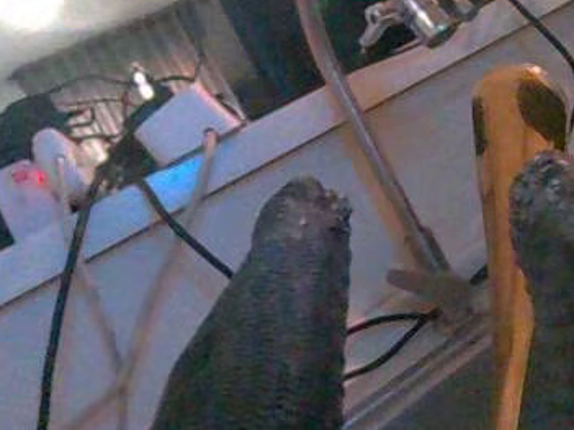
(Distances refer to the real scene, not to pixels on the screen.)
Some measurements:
The spot at (453, 335) lies at a distance from the spot at (120, 190) of about 29.9 cm.
From the spot at (391, 129) to the spot at (116, 169) it is 24.8 cm.
The distance between the lens and the spot at (391, 129) is 62.6 cm.
The spot at (115, 331) is at a depth of 55.6 cm.
The camera's distance to the spot at (116, 169) comes out to 56.8 cm.
The camera's distance to the spot at (120, 190) comes out to 54.9 cm.
From the lens, the spot at (82, 192) is about 55.7 cm away.
The spot at (115, 425) sits 55.7 cm from the camera.
